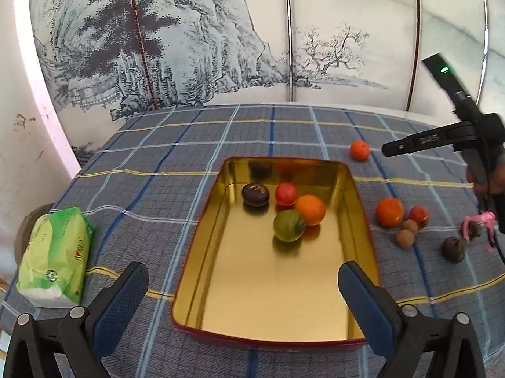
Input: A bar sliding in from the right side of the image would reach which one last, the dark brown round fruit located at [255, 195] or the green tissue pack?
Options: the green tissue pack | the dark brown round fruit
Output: the green tissue pack
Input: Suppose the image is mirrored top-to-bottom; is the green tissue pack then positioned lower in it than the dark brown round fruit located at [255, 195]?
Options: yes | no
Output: no
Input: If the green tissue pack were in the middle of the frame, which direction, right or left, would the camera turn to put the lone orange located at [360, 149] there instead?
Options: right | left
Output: right
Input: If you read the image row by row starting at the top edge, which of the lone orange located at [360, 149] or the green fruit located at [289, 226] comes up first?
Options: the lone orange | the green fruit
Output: the lone orange
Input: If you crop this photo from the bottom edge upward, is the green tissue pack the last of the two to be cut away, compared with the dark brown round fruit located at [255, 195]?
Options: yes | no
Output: no
